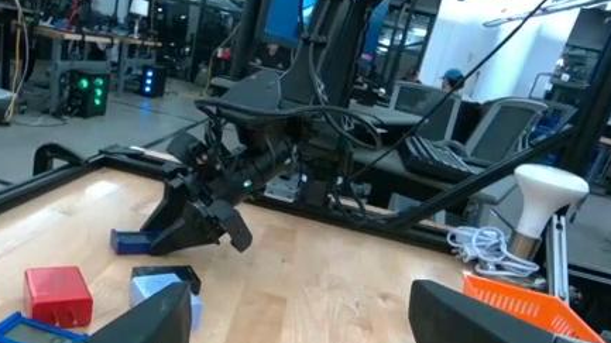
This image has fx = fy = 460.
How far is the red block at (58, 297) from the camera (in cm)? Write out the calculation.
Actual size ≈ 5.1 cm
Edge pixels: (24, 297), (91, 297)
Size in pixels = 91 - 24 = 67 px
Depth = focal length * actual size / size in pixels = 460 * 5.1 / 67 = 35.0 cm
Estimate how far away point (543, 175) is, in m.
0.628
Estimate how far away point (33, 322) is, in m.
0.346
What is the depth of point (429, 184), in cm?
96.5
